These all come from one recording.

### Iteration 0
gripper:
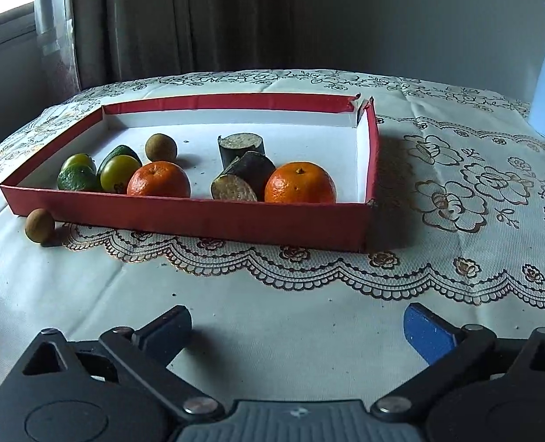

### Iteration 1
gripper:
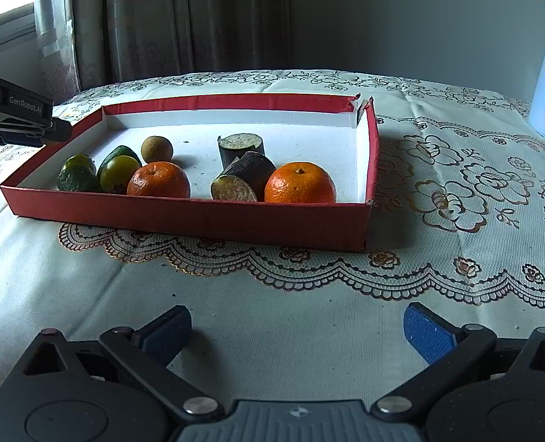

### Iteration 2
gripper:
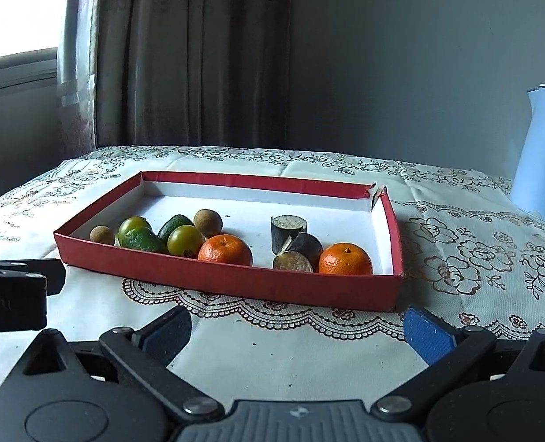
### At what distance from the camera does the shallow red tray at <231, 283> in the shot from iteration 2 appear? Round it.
The estimated depth of the shallow red tray at <231, 283> in the shot from iteration 2 from the camera is 24 cm.

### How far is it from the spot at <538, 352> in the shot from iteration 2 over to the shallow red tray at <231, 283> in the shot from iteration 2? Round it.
The real-world distance between the spot at <538, 352> in the shot from iteration 2 and the shallow red tray at <231, 283> in the shot from iteration 2 is approximately 21 cm.

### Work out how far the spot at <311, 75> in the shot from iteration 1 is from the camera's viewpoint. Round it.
Measured from the camera, the spot at <311, 75> in the shot from iteration 1 is 53 cm away.

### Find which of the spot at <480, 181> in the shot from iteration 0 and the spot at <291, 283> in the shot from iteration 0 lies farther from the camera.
Checking the spot at <480, 181> in the shot from iteration 0 against the spot at <291, 283> in the shot from iteration 0, the farther from the camera turns out to be the spot at <480, 181> in the shot from iteration 0.

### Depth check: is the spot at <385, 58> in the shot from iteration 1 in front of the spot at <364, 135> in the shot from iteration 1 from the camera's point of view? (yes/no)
No.

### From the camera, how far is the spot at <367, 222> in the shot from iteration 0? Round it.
The camera sees the spot at <367, 222> in the shot from iteration 0 at a depth of 17 cm.

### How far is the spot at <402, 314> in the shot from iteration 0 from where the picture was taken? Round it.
The range from the camera to the spot at <402, 314> in the shot from iteration 0 is 15 cm.

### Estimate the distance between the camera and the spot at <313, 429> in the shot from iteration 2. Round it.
The spot at <313, 429> in the shot from iteration 2 appears at a camera distance of 5 cm.

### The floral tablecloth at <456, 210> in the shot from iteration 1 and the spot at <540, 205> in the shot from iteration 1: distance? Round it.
The direct distance between the floral tablecloth at <456, 210> in the shot from iteration 1 and the spot at <540, 205> in the shot from iteration 1 works out to 9 cm.

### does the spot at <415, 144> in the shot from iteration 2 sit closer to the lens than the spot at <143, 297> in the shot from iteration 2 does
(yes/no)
No.

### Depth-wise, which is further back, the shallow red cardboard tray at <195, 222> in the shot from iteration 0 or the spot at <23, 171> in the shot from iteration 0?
Between the shallow red cardboard tray at <195, 222> in the shot from iteration 0 and the spot at <23, 171> in the shot from iteration 0, the greater distance from the camera belongs to the spot at <23, 171> in the shot from iteration 0.

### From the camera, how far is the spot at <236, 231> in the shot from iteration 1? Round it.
In camera coordinates, the spot at <236, 231> in the shot from iteration 1 has a depth of 19 cm.

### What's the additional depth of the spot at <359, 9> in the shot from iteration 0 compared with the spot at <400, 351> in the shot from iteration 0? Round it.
From the viewpoint, the spot at <359, 9> in the shot from iteration 0 is farther than the spot at <400, 351> in the shot from iteration 0 by approximately 82 cm.

